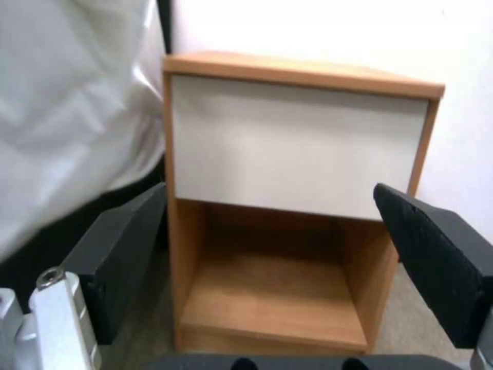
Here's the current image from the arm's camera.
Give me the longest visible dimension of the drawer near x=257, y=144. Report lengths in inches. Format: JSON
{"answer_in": 14.1}
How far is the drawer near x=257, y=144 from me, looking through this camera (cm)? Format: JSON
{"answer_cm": 37.3}
